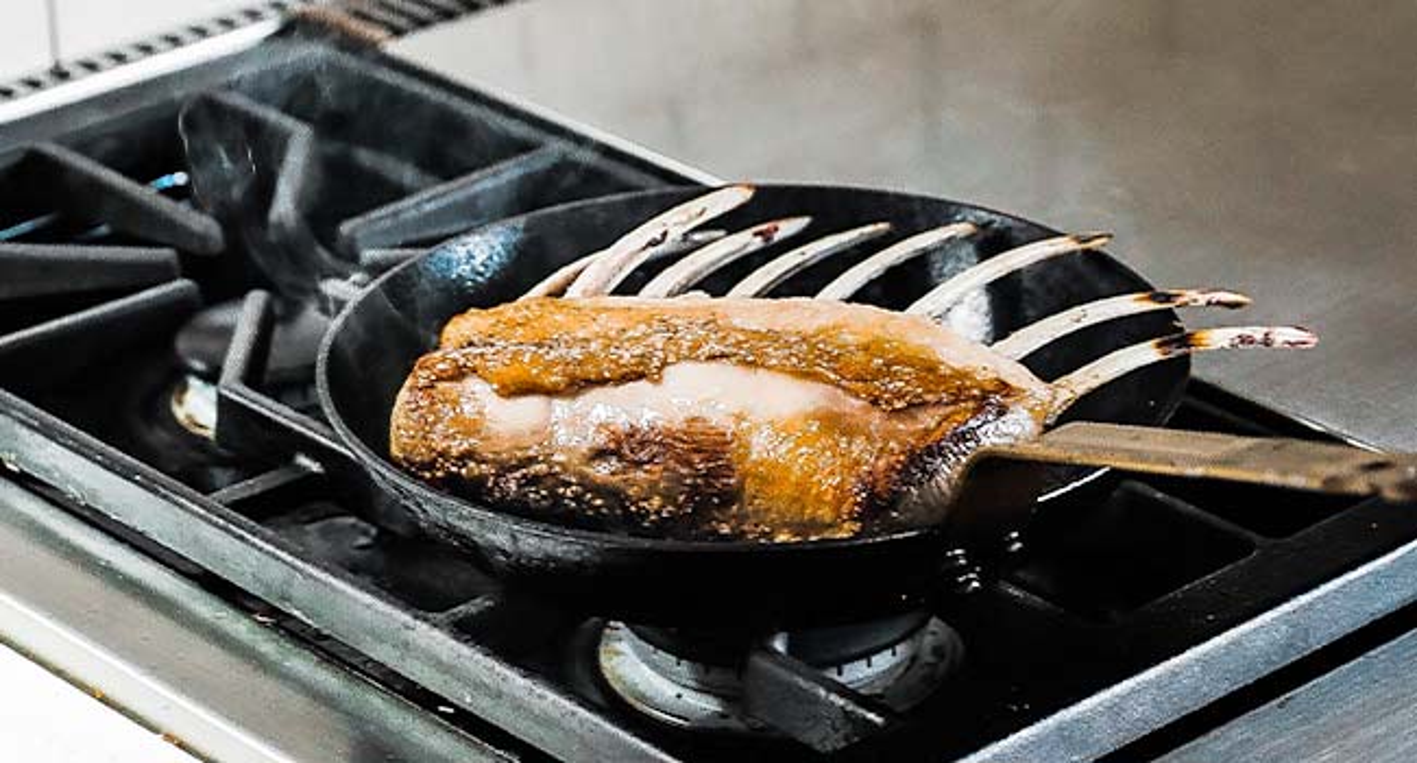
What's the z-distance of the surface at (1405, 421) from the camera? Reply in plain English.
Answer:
The depth of the surface at (1405, 421) is 1252 millimeters.
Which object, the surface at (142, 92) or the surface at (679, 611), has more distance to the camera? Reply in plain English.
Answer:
Between the surface at (142, 92) and the surface at (679, 611), the object deeper in the scene is the surface at (142, 92).
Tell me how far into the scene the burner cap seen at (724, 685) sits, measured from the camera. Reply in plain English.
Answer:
The burner cap seen at (724, 685) sits 1113 millimeters from the camera.
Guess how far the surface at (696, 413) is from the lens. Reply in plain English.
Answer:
From the viewpoint of this photo, the surface at (696, 413) is 1105 millimeters away.
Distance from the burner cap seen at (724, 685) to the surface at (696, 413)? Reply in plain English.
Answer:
The vector from the surface at (696, 413) to the burner cap seen at (724, 685) has a length of 85 millimeters.
